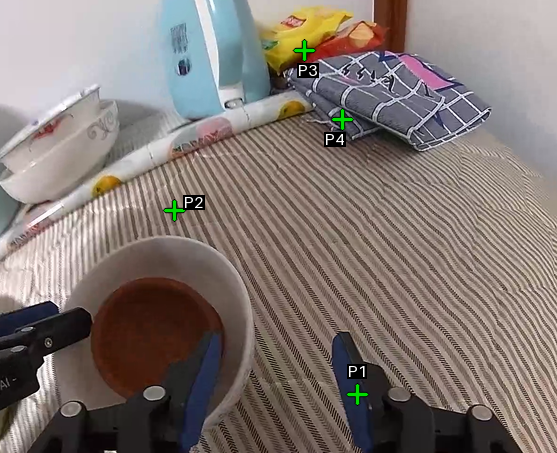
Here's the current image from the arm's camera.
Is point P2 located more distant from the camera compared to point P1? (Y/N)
Y

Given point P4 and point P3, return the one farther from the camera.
That would be point P3.

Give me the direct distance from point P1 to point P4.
roughly 305 mm

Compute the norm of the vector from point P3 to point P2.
About 334 mm, straight-line.

